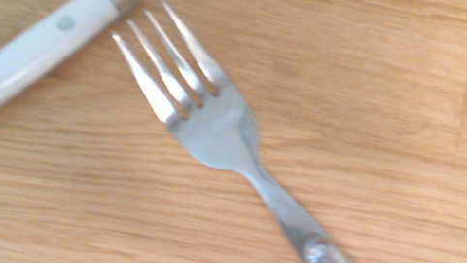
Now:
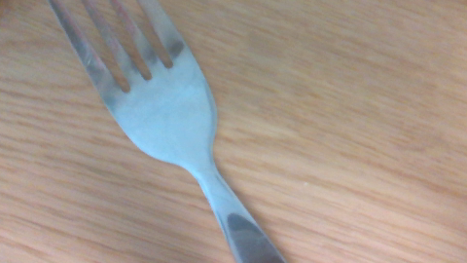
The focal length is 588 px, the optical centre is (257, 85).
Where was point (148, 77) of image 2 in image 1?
[201, 106]
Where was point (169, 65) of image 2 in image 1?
[216, 95]
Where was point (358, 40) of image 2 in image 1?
[355, 56]
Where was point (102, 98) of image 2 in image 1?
[168, 128]
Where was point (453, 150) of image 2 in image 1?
[438, 131]
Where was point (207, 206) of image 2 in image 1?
[258, 200]
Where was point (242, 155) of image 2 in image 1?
[280, 156]
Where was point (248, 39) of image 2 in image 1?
[272, 66]
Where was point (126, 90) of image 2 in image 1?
[185, 118]
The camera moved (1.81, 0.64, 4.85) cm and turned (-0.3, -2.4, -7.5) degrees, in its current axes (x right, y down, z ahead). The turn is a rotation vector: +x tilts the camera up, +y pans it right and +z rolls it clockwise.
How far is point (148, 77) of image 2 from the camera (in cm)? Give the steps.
In image 1: (201, 106)
Lens distortion: small
Corrected for the turn = (201, 106) rotated by (0.3, 2.4, 7.5) degrees = (224, 97)
Disparity in x = 224 - 148 = 76 px
Pixels from centre = 224 - 257 = -33 px
Depth = (focal length × move right - pixels from centre × move ahead) / disparity = (588 × 1.81 - (-33) × 4.85) / 76 = (1064.28 - (-160.05)) / 76 = 1224.33 / 76 = 16.1 cm
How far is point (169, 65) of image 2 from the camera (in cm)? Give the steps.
In image 1: (216, 95)
Lens distortion: small
Corrected for the turn = (216, 95) rotated by (0.3, 2.4, 7.5) degrees = (240, 88)
Disparity in x = 240 - 169 = 71 px
Pixels from centre = 240 - 257 = -17 px
Depth = (focal length × move right - pixels from centre × move ahead) / disparity = (588 × 1.81 - (-17) × 4.85) / 71 = (1064.28 - (-82.45)) / 71 = 1146.73 / 71 = 16.2 cm
